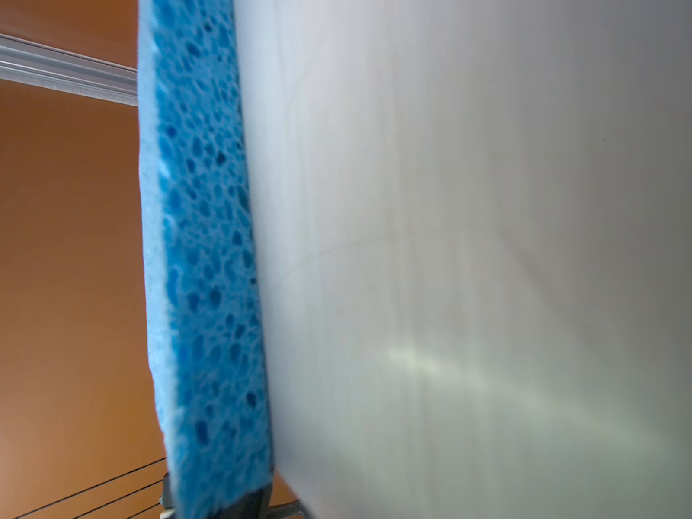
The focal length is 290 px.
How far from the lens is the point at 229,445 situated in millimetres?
79

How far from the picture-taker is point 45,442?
1.533 feet

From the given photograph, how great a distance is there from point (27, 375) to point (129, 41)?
0.491 meters

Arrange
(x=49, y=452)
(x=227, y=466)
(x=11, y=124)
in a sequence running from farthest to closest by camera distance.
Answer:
(x=49, y=452)
(x=11, y=124)
(x=227, y=466)

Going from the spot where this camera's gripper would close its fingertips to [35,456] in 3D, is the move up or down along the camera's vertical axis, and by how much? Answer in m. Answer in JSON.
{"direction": "down", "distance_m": 0.231}

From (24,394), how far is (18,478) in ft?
0.377

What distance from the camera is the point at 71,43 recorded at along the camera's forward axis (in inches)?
16.95

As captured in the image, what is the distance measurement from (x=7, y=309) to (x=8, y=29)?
1.195 feet

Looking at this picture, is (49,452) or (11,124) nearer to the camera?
(11,124)

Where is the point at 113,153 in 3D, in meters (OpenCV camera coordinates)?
(-0.398, -0.171, 0.508)

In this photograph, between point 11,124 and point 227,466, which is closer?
point 227,466

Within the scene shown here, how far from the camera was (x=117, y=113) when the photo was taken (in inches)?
20.06

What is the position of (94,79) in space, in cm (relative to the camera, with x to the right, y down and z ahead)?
(-40.7, -27.4, 47.6)

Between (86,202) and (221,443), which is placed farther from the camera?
(86,202)

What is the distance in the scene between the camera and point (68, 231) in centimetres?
47.7

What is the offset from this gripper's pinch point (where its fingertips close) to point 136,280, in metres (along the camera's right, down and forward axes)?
(-0.371, -0.013, 0.434)

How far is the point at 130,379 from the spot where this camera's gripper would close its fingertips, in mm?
592

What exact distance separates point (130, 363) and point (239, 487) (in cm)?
58.8

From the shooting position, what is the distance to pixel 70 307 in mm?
480

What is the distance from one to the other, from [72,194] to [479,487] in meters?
0.646

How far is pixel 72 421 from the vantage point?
19.08 inches

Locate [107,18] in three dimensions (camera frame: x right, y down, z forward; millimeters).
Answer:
(-317, -302, 390)

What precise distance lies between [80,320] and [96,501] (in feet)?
0.933

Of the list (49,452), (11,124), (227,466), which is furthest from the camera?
(49,452)

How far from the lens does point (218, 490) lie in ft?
0.209

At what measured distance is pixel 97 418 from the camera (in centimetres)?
50.1

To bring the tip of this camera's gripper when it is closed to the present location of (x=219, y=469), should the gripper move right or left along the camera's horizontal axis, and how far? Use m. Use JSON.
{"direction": "left", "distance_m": 0.034}
